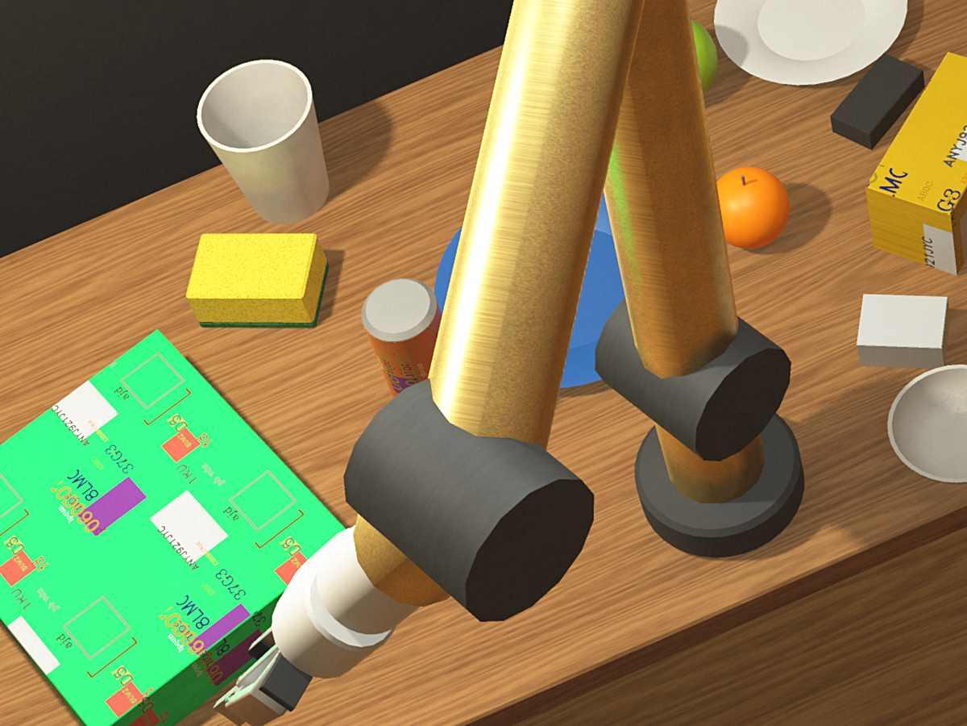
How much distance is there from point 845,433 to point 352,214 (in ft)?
1.431

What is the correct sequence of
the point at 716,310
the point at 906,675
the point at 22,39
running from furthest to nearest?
the point at 906,675
the point at 22,39
the point at 716,310

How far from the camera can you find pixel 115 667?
74.02 inches

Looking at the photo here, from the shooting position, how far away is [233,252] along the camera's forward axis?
2.078m

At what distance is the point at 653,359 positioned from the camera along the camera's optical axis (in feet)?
5.751

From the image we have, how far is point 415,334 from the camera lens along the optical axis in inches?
74.31

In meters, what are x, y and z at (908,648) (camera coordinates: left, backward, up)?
(-0.400, -2.619, -0.268)

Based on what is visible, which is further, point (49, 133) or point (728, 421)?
point (49, 133)

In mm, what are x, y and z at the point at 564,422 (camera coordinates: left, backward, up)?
(-58, -1981, -42)

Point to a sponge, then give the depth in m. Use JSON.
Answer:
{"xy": [258, 280], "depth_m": 2.059}

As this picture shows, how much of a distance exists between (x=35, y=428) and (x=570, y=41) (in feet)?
2.406

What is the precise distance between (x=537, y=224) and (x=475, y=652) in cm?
56.2

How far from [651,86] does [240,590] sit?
0.536 metres

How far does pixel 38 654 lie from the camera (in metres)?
1.898

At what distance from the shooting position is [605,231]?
2.066m

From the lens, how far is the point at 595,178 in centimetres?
141.5

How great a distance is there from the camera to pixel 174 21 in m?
2.216

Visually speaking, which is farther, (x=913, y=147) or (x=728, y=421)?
(x=913, y=147)

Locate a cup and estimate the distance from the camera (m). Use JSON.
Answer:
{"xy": [260, 120], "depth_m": 2.134}
